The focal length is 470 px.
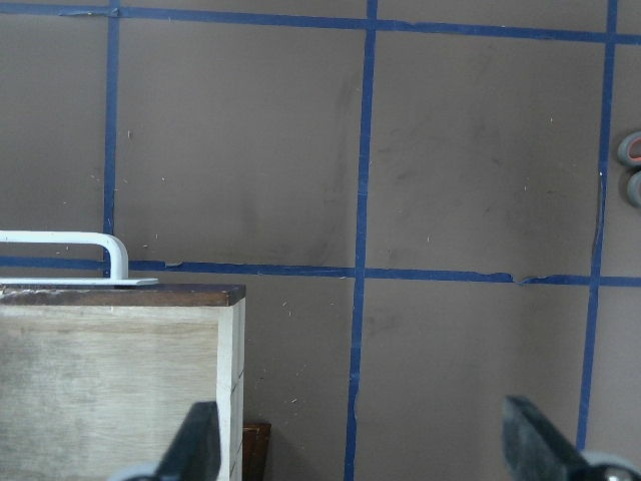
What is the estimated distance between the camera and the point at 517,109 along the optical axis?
1.486ft

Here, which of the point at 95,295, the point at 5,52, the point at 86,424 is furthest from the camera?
the point at 5,52

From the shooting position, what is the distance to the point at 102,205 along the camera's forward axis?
446mm

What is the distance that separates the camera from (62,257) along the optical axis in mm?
448

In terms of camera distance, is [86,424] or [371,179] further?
[371,179]

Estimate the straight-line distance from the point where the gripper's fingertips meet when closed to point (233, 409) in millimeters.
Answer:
166

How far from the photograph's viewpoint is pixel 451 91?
0.45 meters

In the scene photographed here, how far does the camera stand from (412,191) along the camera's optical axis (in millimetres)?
455

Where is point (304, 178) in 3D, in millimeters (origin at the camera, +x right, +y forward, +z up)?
(-16, 450, 61)

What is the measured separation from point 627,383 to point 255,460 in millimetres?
381

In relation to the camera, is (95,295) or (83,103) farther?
(83,103)

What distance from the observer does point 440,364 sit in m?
0.47

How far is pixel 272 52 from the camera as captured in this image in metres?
0.44

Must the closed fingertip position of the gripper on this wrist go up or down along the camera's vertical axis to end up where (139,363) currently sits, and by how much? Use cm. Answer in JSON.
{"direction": "down", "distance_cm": 2.9}

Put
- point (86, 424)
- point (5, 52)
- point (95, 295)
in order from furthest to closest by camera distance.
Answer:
point (5, 52), point (86, 424), point (95, 295)

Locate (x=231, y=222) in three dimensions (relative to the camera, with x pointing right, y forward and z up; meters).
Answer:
(-0.087, 0.451, 0.019)

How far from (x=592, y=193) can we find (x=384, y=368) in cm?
27.0

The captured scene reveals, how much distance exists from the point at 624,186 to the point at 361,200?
0.867 feet

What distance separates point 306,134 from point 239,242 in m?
0.12

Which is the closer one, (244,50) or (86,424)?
(86,424)

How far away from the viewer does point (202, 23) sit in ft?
1.43

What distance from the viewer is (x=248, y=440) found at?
1.413ft

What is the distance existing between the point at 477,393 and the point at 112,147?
432 mm

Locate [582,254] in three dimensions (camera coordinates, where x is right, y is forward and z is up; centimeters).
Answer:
(26.1, 46.5, -1.2)

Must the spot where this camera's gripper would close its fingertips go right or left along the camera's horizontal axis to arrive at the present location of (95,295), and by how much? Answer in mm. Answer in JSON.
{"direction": "left", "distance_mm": 146}

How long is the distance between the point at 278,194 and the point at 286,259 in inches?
2.47

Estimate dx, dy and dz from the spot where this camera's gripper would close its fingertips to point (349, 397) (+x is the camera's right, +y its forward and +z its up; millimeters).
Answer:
(15, 306, -98)
